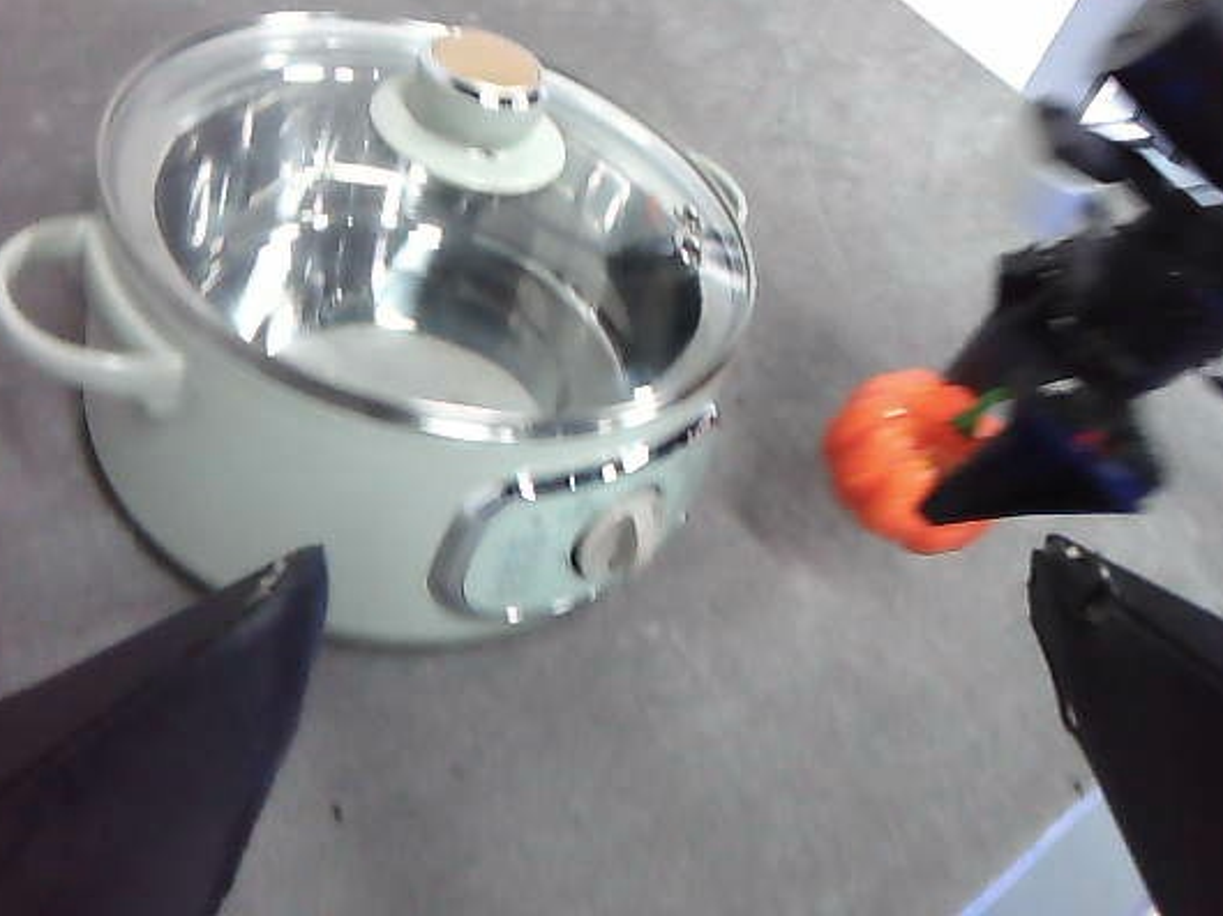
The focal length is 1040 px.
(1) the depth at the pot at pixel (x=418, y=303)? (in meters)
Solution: Roughly 0.512 m from the viewpoint.
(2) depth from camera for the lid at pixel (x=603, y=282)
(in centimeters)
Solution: The lid at pixel (x=603, y=282) sits about 48.9 cm away.
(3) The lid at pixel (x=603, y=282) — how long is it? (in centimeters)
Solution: 23.8 cm.
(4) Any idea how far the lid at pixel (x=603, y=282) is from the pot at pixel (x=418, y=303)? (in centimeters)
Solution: About 9.5 cm.
